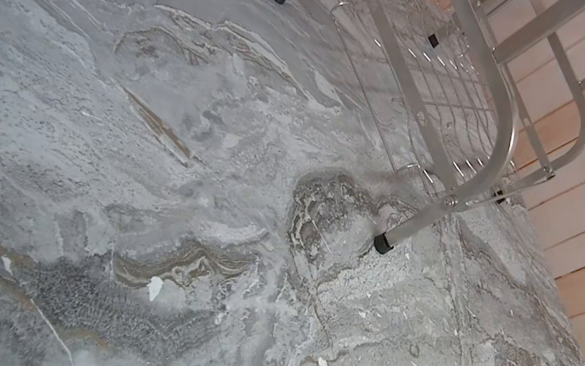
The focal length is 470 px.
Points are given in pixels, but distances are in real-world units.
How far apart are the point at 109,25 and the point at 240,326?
18.3 centimetres

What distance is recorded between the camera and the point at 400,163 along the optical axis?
1.584ft

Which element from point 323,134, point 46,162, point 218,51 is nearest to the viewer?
point 46,162

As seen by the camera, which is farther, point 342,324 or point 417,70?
point 417,70

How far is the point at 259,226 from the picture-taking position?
325mm

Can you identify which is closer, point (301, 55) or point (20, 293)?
point (20, 293)

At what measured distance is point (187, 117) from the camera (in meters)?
0.328

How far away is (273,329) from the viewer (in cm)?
29.4

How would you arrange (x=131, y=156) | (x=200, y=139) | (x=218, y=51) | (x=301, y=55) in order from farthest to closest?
(x=301, y=55)
(x=218, y=51)
(x=200, y=139)
(x=131, y=156)

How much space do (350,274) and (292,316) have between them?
7.0 centimetres

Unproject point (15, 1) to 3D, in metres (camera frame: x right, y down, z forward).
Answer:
(-0.135, -0.082, 0.291)

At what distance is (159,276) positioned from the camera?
0.873 ft

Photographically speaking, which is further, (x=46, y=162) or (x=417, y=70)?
(x=417, y=70)

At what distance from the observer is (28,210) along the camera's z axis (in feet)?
0.800

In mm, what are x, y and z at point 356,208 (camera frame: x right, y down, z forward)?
(56, 22, 401)

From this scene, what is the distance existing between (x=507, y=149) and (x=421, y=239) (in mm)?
157

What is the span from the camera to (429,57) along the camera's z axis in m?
0.655

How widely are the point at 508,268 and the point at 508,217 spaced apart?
94mm

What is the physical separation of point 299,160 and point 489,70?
0.153 m

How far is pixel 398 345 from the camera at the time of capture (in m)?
0.360

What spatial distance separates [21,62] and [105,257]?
10.0 centimetres

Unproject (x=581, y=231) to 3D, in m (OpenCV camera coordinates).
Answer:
(0.467, 0.071, 0.690)

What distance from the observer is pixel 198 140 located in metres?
0.326
